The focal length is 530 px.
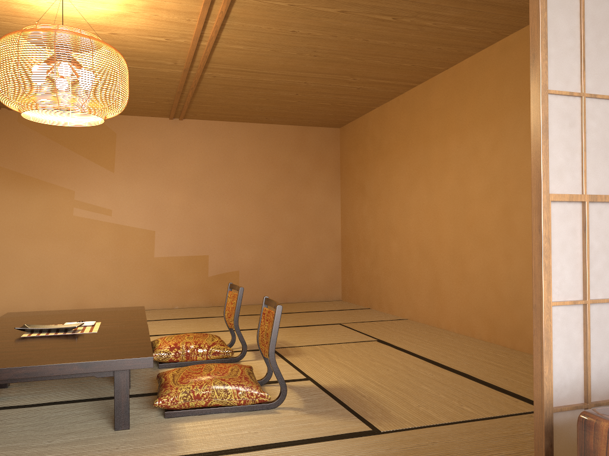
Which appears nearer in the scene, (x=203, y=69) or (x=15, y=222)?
(x=203, y=69)

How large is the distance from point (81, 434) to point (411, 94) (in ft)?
15.2

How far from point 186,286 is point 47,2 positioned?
13.4ft

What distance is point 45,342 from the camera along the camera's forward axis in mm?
2798

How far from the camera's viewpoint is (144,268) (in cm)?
680

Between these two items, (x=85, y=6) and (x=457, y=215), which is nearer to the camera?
(x=85, y=6)

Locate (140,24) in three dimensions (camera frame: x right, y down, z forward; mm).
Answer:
(-1218, -1592, 3907)

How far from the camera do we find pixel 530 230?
400 cm

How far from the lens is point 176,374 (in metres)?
2.88

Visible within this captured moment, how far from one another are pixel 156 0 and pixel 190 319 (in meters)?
3.47

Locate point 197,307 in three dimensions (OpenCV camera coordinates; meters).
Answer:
(-1.42, 0.91, 7.00)

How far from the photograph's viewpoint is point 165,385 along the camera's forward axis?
2.75 metres

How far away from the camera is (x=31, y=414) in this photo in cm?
271

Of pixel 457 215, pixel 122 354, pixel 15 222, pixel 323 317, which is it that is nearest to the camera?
pixel 122 354

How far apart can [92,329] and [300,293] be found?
4449 millimetres

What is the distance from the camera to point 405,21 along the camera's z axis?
154 inches

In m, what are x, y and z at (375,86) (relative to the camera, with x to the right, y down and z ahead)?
(0.75, -1.61, 5.56)

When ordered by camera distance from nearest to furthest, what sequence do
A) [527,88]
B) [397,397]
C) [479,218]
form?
1. [397,397]
2. [527,88]
3. [479,218]

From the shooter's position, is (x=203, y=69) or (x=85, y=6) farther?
(x=203, y=69)

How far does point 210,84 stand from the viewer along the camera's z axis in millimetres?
5417

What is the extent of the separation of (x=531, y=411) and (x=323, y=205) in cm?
513

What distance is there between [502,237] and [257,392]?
2562mm

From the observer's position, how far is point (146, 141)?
681cm
